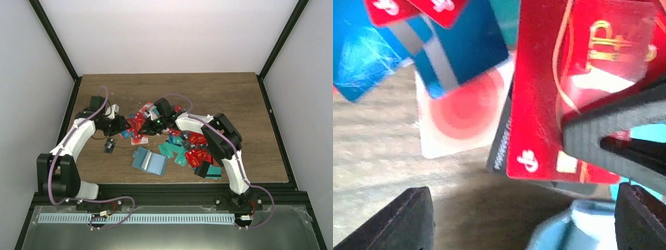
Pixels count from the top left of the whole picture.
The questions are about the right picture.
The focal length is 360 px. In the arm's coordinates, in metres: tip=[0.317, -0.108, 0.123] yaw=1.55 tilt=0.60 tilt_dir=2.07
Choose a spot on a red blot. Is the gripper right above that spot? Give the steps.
Red blot: pixel (462, 118)
Where the gripper would land: (412, 114)
Gap right in the picture ~ 0.029 m
Gap up in the picture ~ -0.006 m
Picture right, in the arm's axes = (cos(yaw), sin(yaw)) = (cos(1.55), sin(1.55)) = (0.021, 1.000)
Picture up, in the arm's axes = (-sin(yaw), cos(yaw)) = (-1.000, 0.021)
Move = gap right * picture right + gap up * picture up = 0.029 * (0.021, 1.000) + (-0.006) * (-1.000, 0.021) = (0.007, 0.029) m
Target = tip + move = (0.317, -0.108) + (0.007, 0.029) = (0.324, -0.079) m
Distance to move = sqrt(0.007**2 + 0.029**2) = 0.030 m
Lined up (within 0.02 m)? 0.030 >= 0.02, so no
